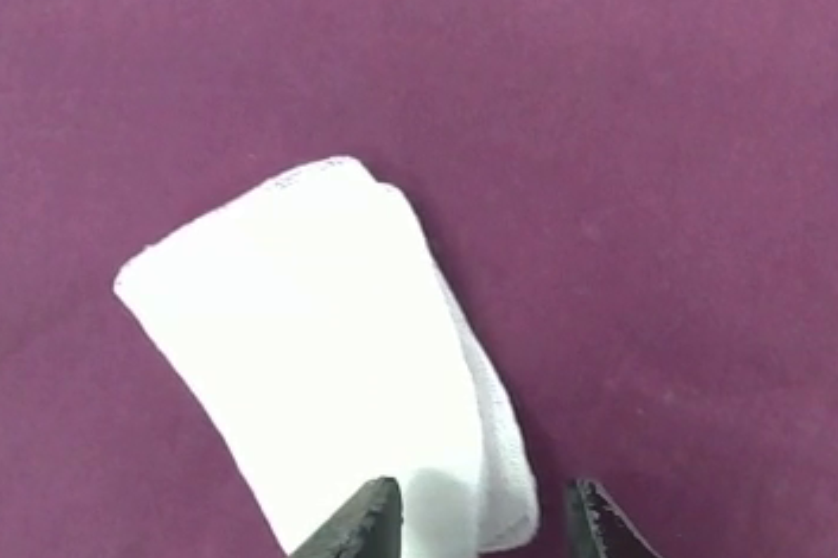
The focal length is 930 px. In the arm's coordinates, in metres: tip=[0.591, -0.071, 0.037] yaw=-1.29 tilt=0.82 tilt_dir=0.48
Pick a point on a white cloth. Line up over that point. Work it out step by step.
White cloth: pixel (300, 307)
Where the gripper would land: (496, 483)
Gap right in the image ≈ -0.035 m
Gap up in the image ≈ 0.029 m
Image right, in the arm's axes = (cos(yaw), sin(yaw)) = (cos(-1.29), sin(-1.29)) = (0.277, -0.961)
Image up, in the arm's axes = (-sin(yaw), cos(yaw)) = (0.961, 0.277)
Move = gap right × image right + gap up × image up = -0.035 × (0.277, -0.961) + 0.029 × (0.961, 0.277) = (0.018, 0.042) m
Target = tip + move = (0.591, -0.071) + (0.018, 0.042) = (0.609, -0.029) m
Length of the move = √(0.018² + 0.042²) = 0.046 m
Lined up before the move (within 0.02 m)? 0.046 ≥ 0.02, so no
